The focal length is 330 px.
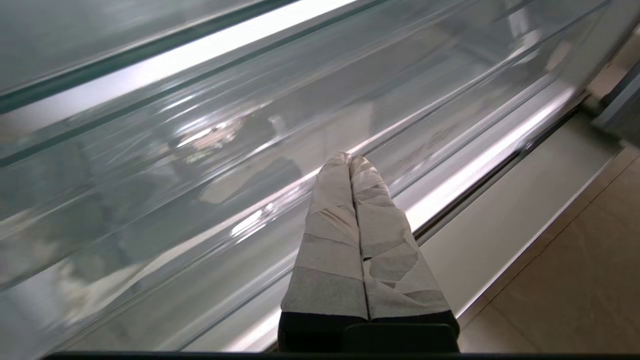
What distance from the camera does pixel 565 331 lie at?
2.818ft
